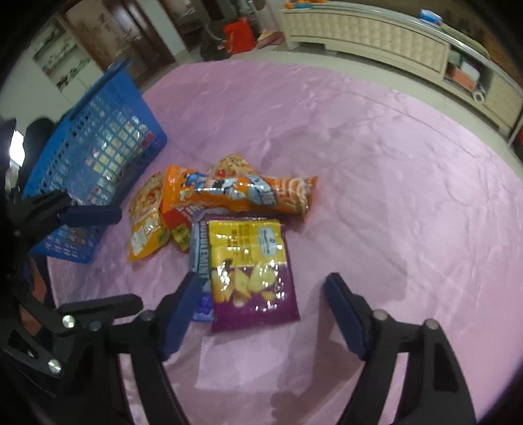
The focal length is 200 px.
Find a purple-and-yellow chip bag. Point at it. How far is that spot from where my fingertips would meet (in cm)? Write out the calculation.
Where the fingertips would meet: pixel (264, 277), depth ≈ 12.9 cm
Purple-and-yellow chip bag: pixel (251, 271), depth ≈ 12.9 cm
Forward = object depth - fingertip depth = 12.9 - 12.9 = 0.0 cm
Right of the fingertips ≈ -0.8 cm
Down from the fingertips ≈ -0.4 cm
Distance = √(forward² + right² + down²) = √(0.0² + (-0.8)² + (-0.4)²) = 0.9 cm
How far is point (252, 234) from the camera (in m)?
0.140
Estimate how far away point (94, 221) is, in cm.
12.4
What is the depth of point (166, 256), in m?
0.176
